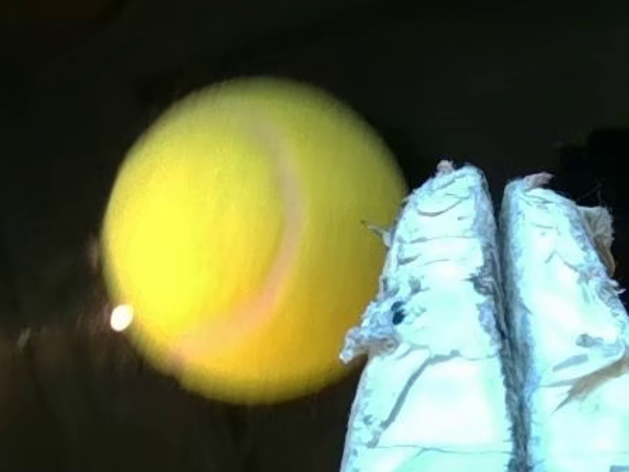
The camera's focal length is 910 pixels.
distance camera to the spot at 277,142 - 18.9 centimeters.
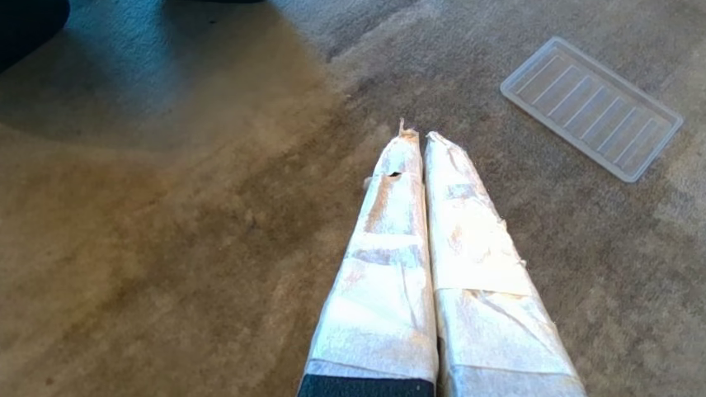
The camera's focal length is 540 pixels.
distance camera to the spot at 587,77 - 93.2 centimeters.
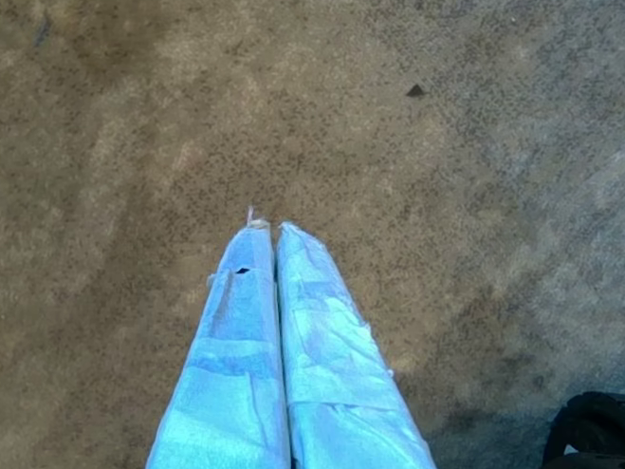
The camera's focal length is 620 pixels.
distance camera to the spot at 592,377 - 58.7 centimeters.
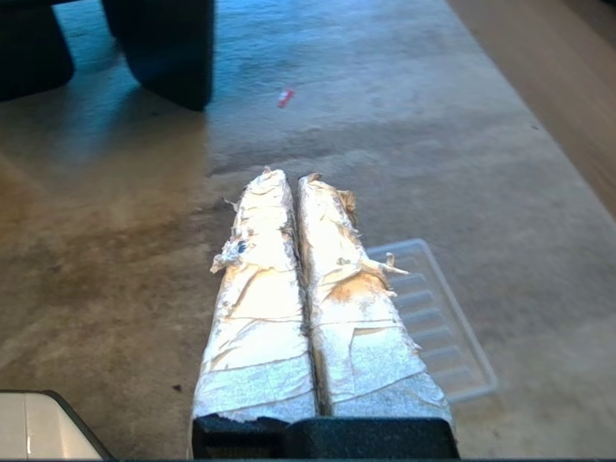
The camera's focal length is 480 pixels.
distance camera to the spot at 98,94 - 107.0 centimeters.
